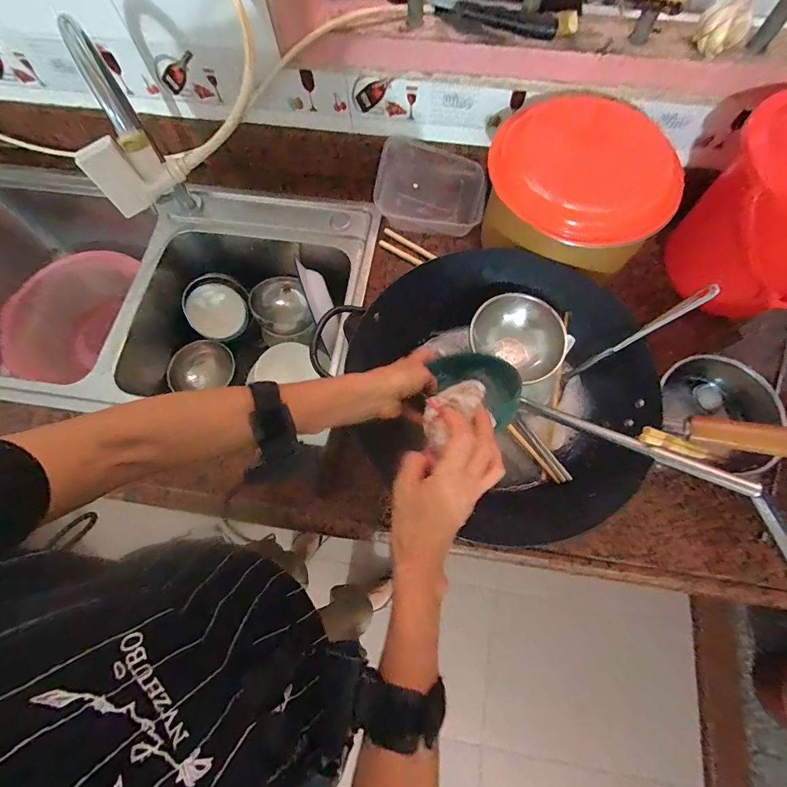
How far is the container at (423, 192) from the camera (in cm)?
61.6
